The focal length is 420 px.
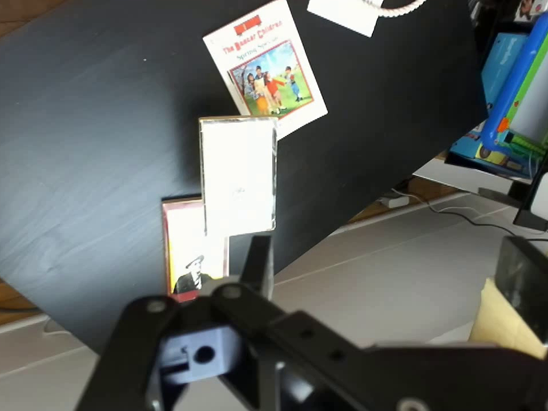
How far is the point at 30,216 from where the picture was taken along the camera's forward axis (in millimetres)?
618

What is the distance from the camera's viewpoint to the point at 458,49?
2.570ft

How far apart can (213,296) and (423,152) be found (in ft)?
2.669

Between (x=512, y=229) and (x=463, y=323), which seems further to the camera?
(x=512, y=229)

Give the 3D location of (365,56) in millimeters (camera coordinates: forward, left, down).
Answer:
(715, -158, -258)

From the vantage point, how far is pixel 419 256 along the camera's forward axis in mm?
1258

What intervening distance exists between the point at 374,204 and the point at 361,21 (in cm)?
91.4

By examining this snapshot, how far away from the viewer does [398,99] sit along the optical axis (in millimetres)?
776

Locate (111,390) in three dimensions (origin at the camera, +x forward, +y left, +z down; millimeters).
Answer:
(83, 31, 35)

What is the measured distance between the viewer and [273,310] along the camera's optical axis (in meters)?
0.107

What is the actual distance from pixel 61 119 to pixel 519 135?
974 mm

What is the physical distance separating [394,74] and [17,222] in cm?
64.9

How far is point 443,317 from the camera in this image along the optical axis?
1.018 meters

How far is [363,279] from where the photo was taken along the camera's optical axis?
3.867ft

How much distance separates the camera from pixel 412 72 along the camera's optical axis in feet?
2.505

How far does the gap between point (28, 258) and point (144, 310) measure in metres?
0.624

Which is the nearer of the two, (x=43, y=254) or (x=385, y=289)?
(x=43, y=254)

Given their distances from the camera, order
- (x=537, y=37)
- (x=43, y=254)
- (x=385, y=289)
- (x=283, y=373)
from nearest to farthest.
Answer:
(x=283, y=373) → (x=43, y=254) → (x=537, y=37) → (x=385, y=289)

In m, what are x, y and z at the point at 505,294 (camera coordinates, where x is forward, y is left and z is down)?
(0.147, -0.085, 0.032)

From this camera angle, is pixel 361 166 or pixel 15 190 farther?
pixel 361 166

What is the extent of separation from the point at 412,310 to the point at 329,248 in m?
0.362

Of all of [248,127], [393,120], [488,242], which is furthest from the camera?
[488,242]

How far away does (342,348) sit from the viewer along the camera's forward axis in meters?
0.085
